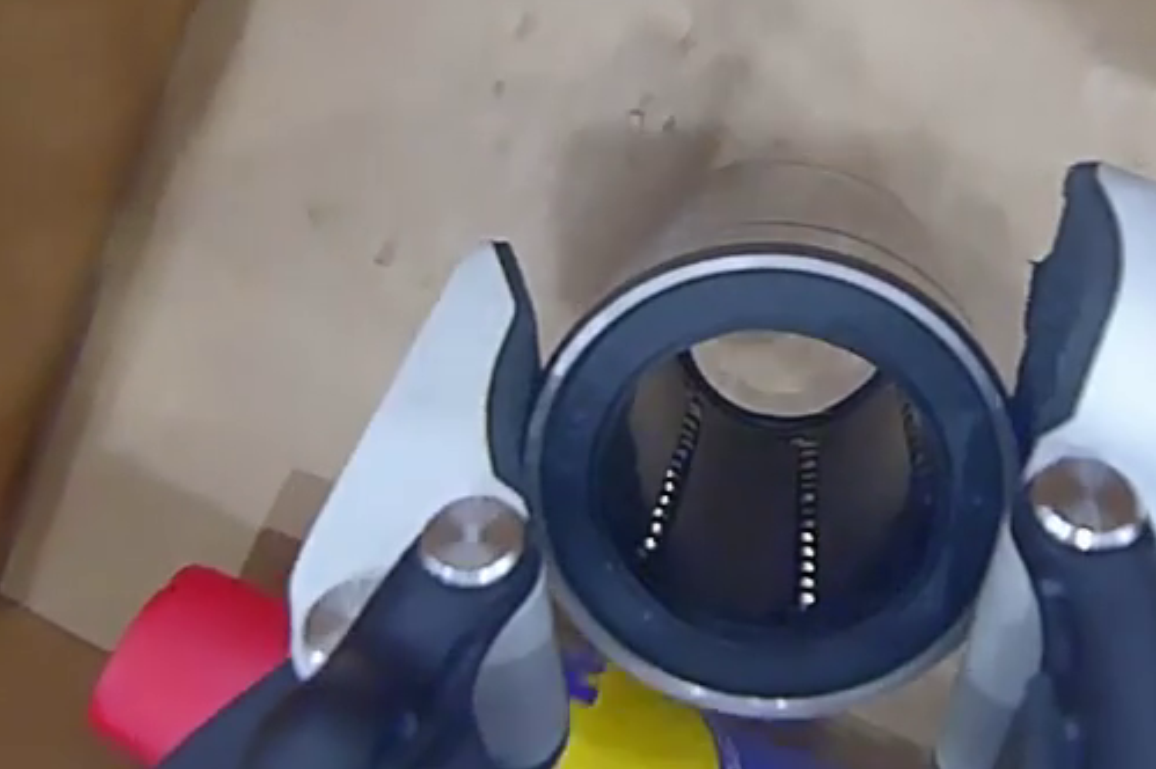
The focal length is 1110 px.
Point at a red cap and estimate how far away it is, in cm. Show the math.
Location: (179, 658)
Edges: (94, 727), (264, 591)
Apparent size = √((264 − 94)² + (727 − 591)²) = 218 px
Physical size ≈ 3.5 cm
Depth = focal length × physical size ÷ apparent size = 1110 × 3.5 ÷ 218 = 17.8 cm
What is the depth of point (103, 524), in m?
0.224
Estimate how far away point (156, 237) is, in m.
0.212
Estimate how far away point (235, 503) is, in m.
0.220
